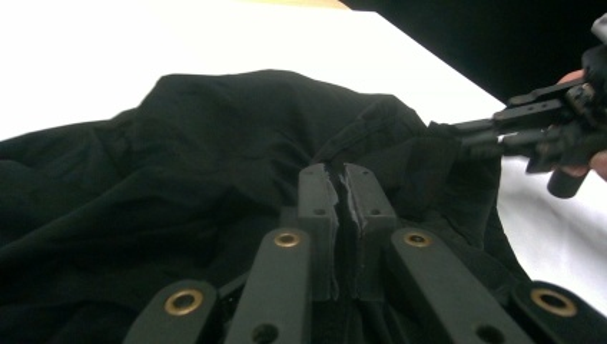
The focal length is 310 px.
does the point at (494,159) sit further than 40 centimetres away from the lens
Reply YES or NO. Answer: NO
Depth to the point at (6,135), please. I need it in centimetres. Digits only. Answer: 15.8
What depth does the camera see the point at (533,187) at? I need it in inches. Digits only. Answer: 13.9
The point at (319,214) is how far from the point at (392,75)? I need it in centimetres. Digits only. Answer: 37.2
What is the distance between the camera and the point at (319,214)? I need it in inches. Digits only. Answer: 3.2
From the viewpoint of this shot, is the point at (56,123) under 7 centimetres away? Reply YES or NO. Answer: NO
